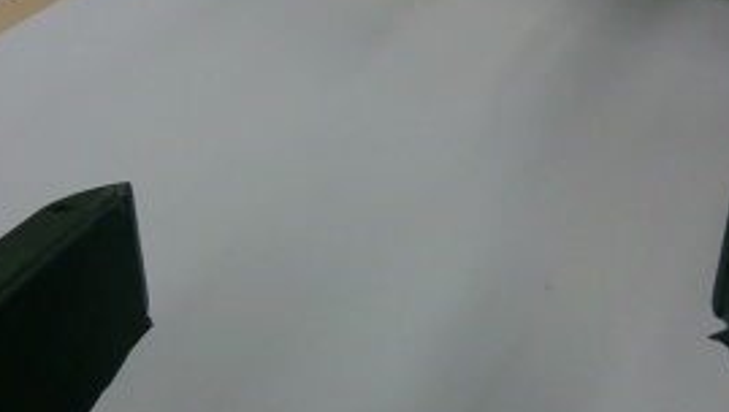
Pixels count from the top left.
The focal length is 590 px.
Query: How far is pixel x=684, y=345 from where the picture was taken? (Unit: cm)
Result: 19.1cm
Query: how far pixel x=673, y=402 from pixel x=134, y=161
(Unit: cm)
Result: 23.4cm
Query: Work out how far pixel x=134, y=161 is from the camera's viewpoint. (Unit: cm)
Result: 27.2cm
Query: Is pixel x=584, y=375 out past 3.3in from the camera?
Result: yes
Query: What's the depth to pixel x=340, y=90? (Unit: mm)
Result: 293mm
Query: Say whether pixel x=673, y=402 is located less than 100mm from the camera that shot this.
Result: no
